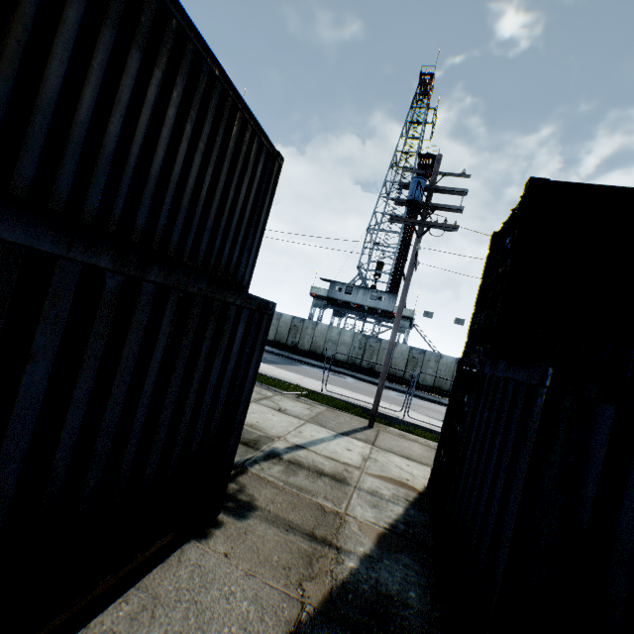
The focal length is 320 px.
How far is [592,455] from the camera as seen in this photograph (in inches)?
91.0

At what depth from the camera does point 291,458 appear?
22.2ft

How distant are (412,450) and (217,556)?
23.9 ft

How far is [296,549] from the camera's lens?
13.4 feet

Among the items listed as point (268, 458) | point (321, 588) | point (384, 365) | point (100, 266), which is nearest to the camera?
point (100, 266)

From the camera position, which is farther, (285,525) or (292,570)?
(285,525)

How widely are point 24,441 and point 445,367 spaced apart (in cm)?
2702

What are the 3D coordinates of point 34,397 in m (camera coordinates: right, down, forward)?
(-1.66, 0.47, 1.86)

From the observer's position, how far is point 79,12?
281 centimetres

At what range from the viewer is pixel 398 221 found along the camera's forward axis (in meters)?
11.6

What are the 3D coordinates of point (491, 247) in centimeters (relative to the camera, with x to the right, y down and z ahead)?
(408, -163, 739)

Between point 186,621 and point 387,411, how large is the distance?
1246cm

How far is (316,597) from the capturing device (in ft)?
11.2

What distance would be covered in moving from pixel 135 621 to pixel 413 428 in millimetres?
11961

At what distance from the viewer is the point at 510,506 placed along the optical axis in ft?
8.25

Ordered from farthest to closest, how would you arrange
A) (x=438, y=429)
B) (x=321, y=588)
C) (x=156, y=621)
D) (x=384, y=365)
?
1. (x=438, y=429)
2. (x=384, y=365)
3. (x=321, y=588)
4. (x=156, y=621)

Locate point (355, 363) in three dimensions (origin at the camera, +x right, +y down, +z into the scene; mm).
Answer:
(3354, 4051, 27875)

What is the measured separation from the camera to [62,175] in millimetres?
2984

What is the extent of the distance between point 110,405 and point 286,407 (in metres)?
8.59

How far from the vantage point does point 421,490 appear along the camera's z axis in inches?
270

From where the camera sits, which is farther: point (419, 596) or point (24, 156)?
point (419, 596)

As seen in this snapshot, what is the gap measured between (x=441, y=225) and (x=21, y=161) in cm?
1080

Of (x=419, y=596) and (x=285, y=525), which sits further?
(x=285, y=525)
